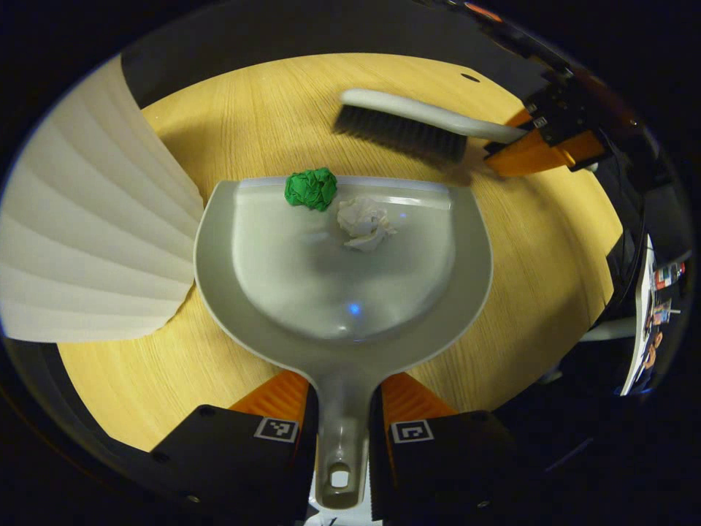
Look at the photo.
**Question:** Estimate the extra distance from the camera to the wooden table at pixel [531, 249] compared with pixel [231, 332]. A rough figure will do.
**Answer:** 3 inches

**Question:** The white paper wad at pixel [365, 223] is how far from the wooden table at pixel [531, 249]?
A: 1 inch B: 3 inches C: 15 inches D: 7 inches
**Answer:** D

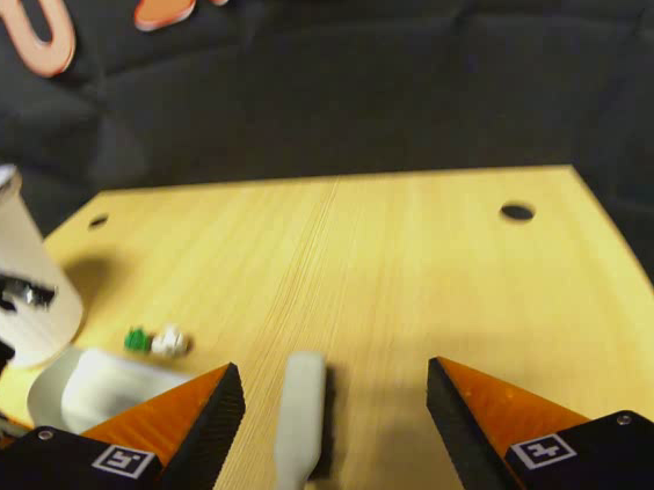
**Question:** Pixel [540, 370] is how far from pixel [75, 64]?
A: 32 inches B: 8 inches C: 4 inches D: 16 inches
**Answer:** A

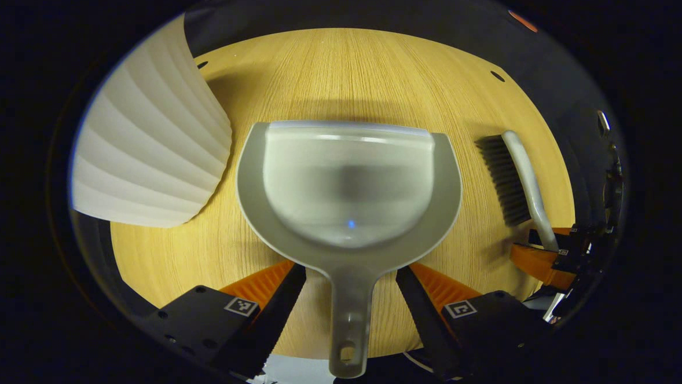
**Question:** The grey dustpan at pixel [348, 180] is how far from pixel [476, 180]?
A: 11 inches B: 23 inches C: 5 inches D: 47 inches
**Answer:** C

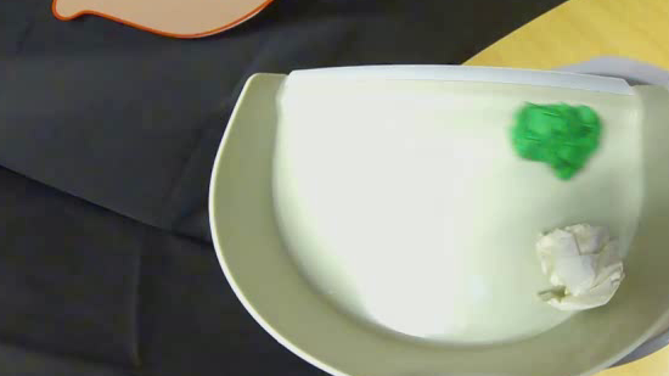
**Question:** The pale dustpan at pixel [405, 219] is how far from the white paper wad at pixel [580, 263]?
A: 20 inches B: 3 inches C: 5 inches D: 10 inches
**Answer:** B

